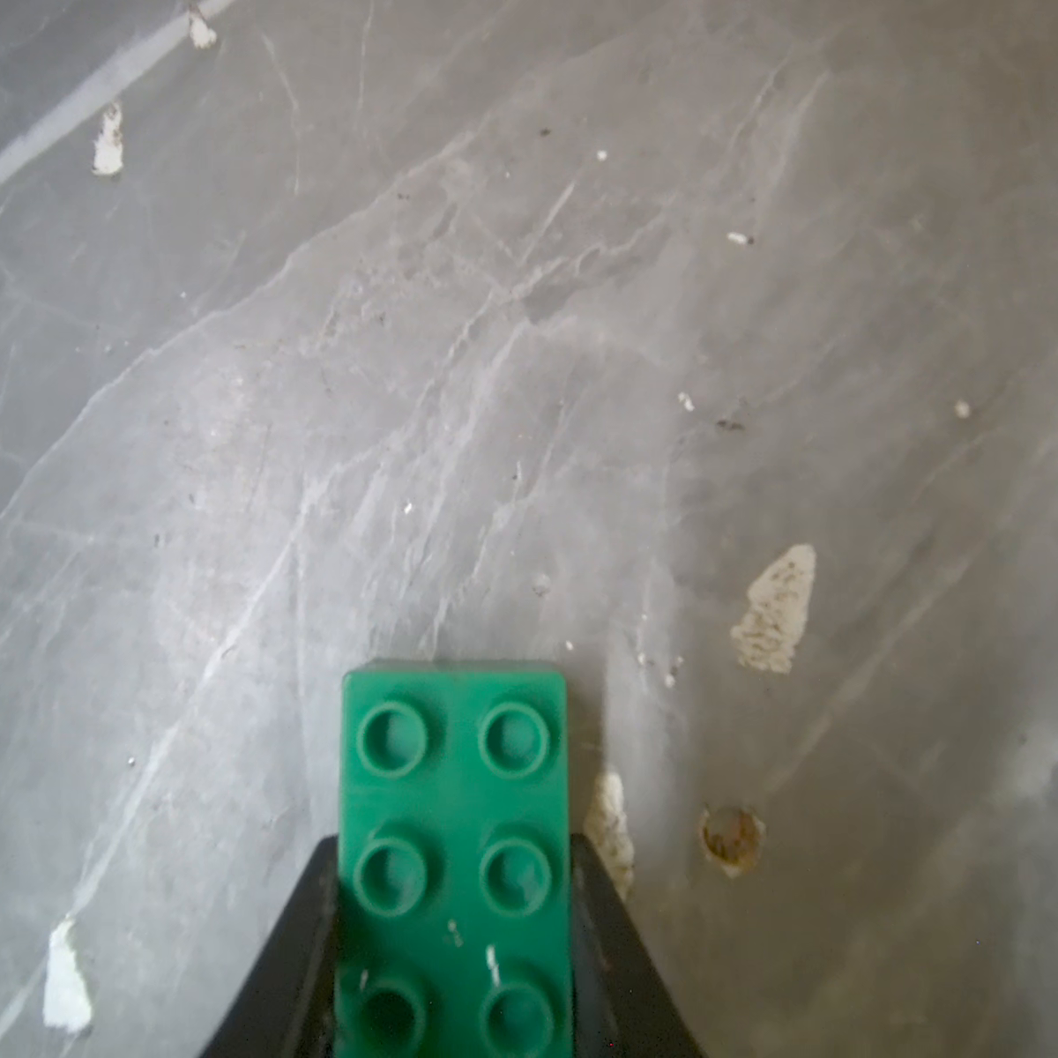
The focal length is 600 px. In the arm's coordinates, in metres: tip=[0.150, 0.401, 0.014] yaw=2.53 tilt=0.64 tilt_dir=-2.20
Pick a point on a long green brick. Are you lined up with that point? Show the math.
Long green brick: at (451, 761)
Spot straight below the gripper: (447, 872)
Gap right in the picture ≈ 0.001 m
Gap up in the picture ≈ 0.018 m
Picture right, in the arm's axes = (cos(yaw), sin(yaw)) = (cos(2.53), sin(2.53)) = (-0.819, 0.574)
Picture up, in the arm's axes = (-sin(yaw), cos(yaw)) = (-0.574, -0.819)
Move = gap right × picture right + gap up × picture up = 0.001 × (-0.819, 0.574) + 0.018 × (-0.574, -0.819) = (-0.011, -0.014) m
New position = tip + move = (0.150, 0.401) + (-0.011, -0.014) = (0.139, 0.387) m
Distance to move = √((-0.011)² + (-0.014)²) = 0.018 m
Lined up (within 0.02 m)? 0.018 < 0.02, so yes
